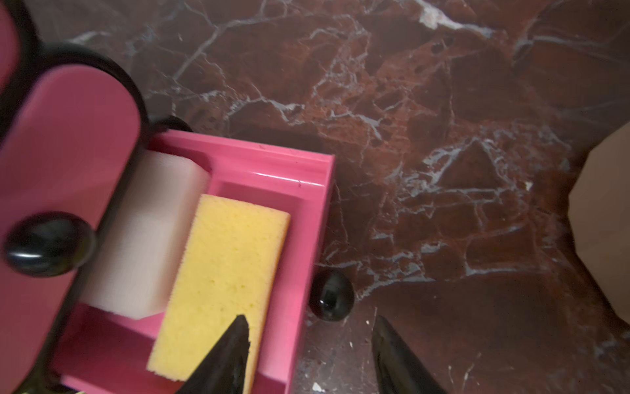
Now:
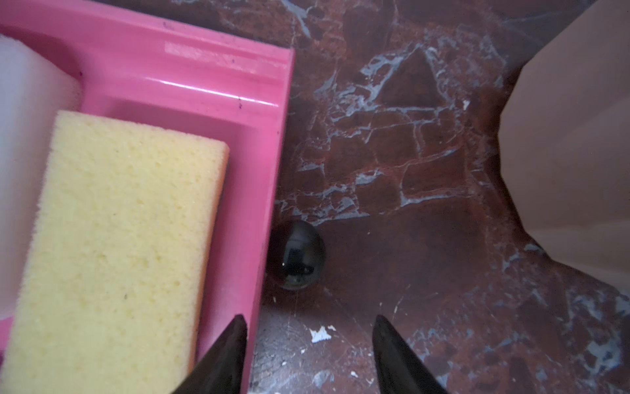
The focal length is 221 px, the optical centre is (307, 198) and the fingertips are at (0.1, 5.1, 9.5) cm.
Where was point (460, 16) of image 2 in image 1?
[515, 112]
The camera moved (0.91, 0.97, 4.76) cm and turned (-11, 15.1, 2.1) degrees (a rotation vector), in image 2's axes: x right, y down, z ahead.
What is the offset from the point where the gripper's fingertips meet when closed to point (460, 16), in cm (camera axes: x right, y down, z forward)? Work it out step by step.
Same point in image 1: (515, 112)
Lens distortion: small, but non-square pixels can throw off triangulation
Depth by eye ~ 15.1 cm
Right of the camera ~ 10.5 cm
Down from the camera ~ -11.6 cm
From the fingertips = (right, down, depth) - fingertips = (10.5, -11.6, 15.1) - (0.1, 5.1, 9.5) = (10.4, -16.7, 5.6) cm
If I closed now, would that point be between the fingertips? no
